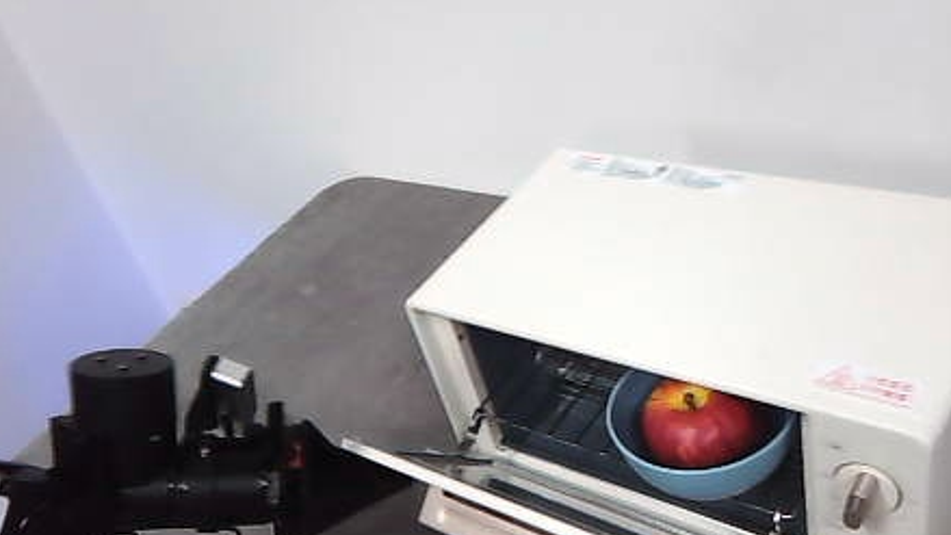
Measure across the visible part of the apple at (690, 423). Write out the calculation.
Real span ≈ 7.6 cm
Edges: (642, 423), (761, 423)
Apparent span = 761 - 642 = 119 px
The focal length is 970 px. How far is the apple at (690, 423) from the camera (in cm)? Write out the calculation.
Distance from the camera = focal length * real span / apparent span = 970 * 7.6 / 119 = 61.9 cm
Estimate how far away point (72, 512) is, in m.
0.60
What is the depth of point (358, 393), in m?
0.93
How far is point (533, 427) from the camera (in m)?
0.75
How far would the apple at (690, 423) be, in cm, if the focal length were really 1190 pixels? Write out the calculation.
Distance from the camera = focal length * real span / apparent span = 1190 * 7.6 / 119 = 76.0 cm
